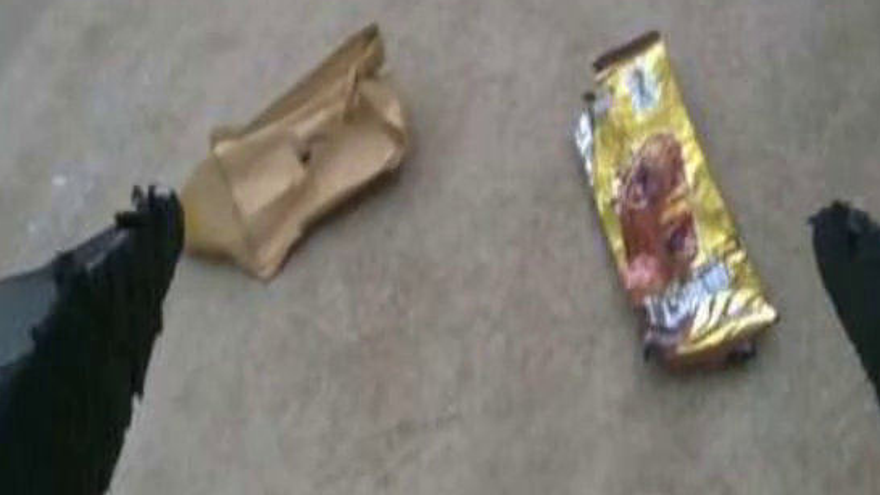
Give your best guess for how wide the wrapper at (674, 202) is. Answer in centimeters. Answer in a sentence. The width of the wrapper at (674, 202) is 7.5 cm.
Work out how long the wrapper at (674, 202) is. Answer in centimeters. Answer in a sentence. The length of the wrapper at (674, 202) is about 20.1 cm.
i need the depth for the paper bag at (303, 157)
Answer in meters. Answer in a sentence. The distance between the lens and the paper bag at (303, 157) is 0.548 m.
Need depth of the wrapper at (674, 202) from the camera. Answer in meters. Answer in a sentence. Seen from the camera, the wrapper at (674, 202) lies at a depth of 0.493 m.
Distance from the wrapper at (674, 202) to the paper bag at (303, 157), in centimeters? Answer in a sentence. In the real scene, the paper bag at (303, 157) and the wrapper at (674, 202) are separated by 24.9 cm, point to point.
